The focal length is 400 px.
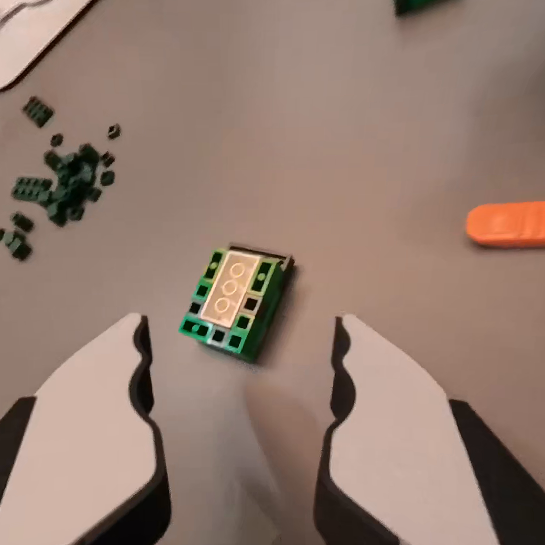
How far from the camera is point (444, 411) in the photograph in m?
0.087

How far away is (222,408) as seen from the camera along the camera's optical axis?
0.160 m

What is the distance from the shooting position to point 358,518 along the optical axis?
0.062 metres

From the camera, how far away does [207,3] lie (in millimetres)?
296

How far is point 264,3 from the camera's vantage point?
0.273m

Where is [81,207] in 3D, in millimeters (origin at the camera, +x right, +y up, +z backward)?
(-120, 38, -249)

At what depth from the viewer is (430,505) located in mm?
64

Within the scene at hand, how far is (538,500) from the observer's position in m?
0.067

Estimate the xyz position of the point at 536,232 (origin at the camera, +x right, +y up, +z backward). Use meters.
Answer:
(0.090, 0.011, -0.150)

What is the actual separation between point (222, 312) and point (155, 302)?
0.177ft

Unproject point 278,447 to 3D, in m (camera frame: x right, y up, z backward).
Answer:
(0.002, -0.069, -0.146)

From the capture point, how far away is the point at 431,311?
0.504 ft

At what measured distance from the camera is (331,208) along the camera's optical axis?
0.190m
